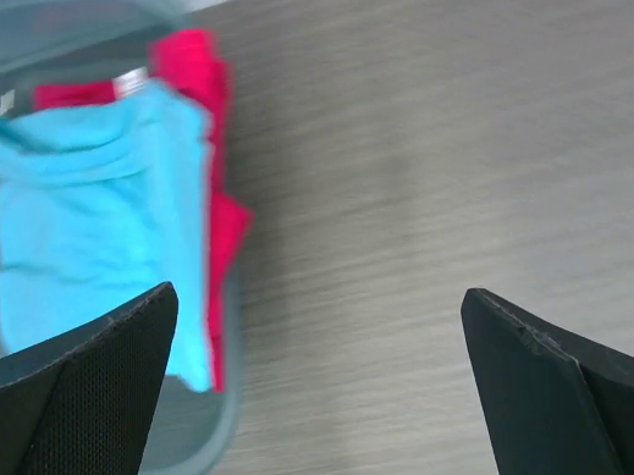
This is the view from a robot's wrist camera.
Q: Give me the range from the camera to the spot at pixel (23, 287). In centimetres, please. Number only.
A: 38.8
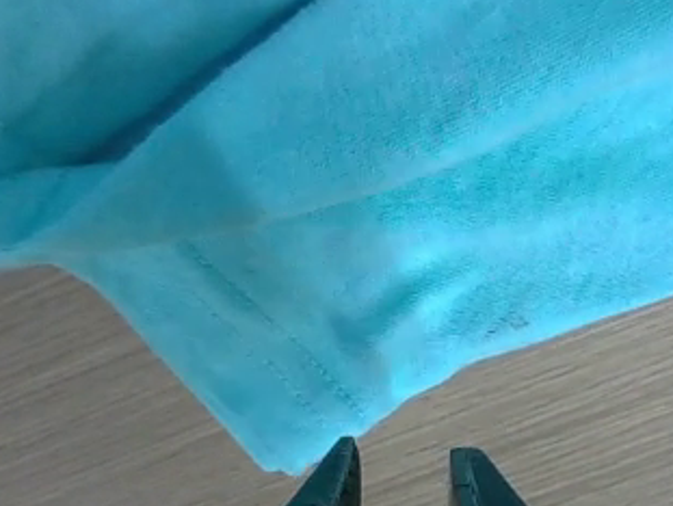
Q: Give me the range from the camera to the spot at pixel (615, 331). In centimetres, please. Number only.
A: 17.5
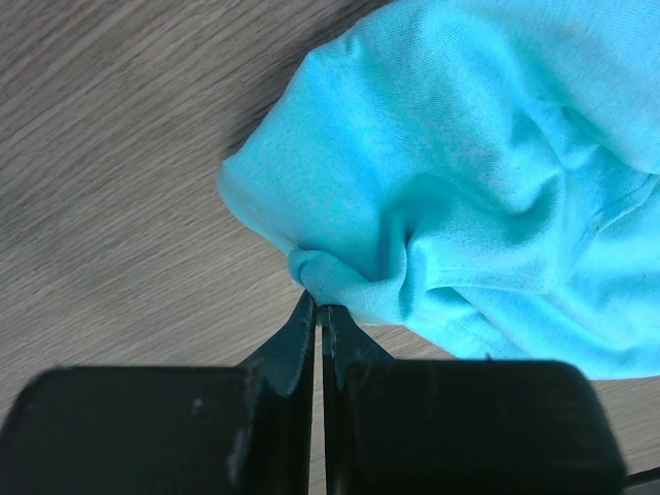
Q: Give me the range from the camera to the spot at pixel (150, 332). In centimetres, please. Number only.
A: 20.2
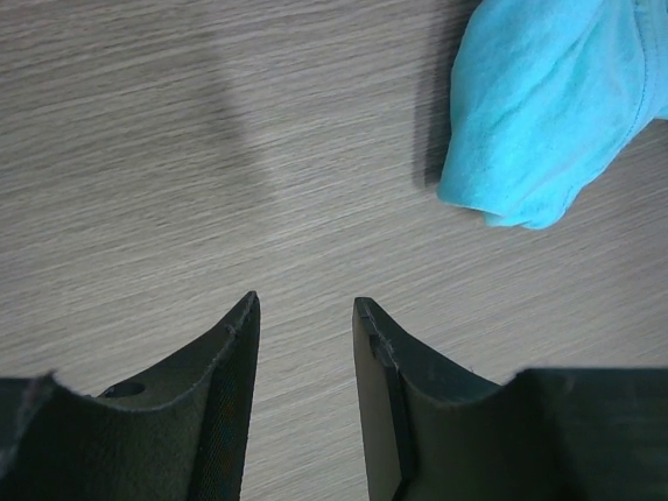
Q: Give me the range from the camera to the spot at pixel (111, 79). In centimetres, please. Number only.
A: 18.4
